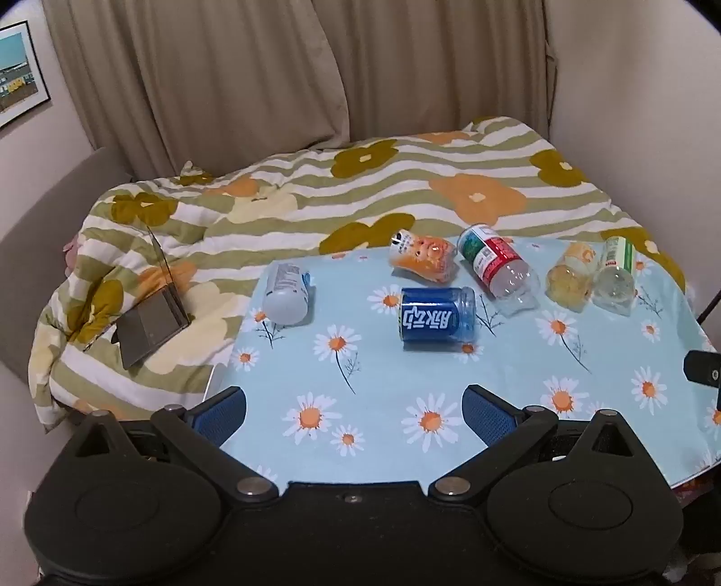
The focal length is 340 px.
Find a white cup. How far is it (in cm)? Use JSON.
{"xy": [287, 293], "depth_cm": 42.1}
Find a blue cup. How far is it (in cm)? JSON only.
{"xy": [437, 318], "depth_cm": 35.5}
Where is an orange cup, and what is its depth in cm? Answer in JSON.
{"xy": [424, 255], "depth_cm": 43.0}
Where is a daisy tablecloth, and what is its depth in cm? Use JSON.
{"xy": [361, 406], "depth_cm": 35.9}
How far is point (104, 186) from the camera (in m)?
1.181
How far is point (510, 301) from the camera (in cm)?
40.1
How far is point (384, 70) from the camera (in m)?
1.164
